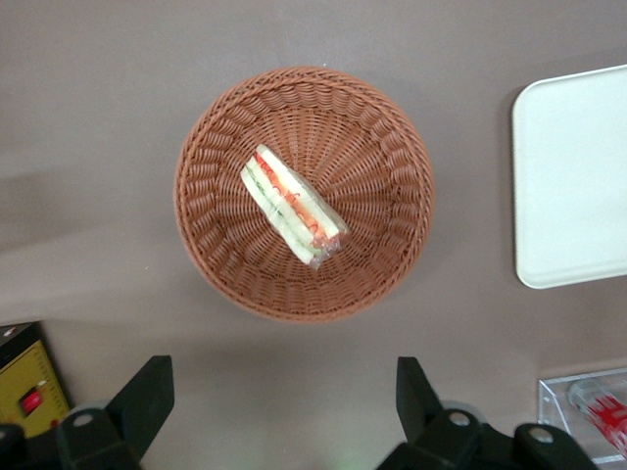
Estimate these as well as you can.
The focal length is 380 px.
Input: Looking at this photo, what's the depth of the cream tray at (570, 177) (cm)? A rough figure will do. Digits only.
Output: 47
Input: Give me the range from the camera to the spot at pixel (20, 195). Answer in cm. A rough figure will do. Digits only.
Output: 47
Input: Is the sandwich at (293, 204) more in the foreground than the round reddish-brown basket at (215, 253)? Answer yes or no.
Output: Yes.
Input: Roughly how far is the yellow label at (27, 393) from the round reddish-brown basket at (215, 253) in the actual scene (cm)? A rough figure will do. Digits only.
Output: 31
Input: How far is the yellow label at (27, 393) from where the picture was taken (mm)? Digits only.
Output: 484
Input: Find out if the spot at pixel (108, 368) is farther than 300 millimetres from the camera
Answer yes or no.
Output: Yes.
